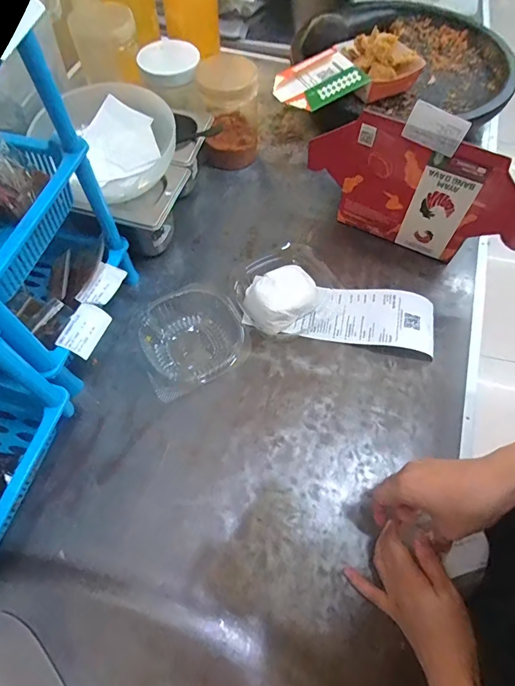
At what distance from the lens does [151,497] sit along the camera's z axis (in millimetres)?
428

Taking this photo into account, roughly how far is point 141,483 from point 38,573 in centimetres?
12.1

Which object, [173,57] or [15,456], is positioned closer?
[15,456]

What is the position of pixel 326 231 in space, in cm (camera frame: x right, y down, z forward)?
(9.9, -16.1, 59.7)

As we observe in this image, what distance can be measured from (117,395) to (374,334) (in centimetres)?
31.6

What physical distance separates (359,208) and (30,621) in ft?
1.922

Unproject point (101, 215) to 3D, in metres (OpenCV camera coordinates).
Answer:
(-0.171, -0.140, 0.453)

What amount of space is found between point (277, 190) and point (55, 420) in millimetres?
453

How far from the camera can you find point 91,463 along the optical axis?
0.447 m

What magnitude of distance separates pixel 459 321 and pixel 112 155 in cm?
47.6

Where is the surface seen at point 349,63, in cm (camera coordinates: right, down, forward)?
(14.0, -42.2, 62.7)

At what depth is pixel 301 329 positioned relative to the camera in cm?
52.4

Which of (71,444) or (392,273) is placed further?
(392,273)

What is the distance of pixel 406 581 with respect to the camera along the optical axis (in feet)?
1.166

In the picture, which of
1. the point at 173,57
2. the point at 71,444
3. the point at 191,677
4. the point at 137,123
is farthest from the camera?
the point at 173,57

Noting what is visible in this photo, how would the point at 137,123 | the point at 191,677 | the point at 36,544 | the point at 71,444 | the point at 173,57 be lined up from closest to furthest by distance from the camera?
the point at 191,677 < the point at 36,544 < the point at 71,444 < the point at 137,123 < the point at 173,57

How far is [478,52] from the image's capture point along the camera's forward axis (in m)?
0.673

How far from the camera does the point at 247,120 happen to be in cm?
62.7

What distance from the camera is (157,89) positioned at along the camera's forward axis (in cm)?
58.2

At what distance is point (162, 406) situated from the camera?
1.571 ft

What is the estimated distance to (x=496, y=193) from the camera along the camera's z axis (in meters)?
0.447

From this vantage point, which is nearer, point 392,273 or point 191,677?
point 191,677

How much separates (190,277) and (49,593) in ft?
1.242
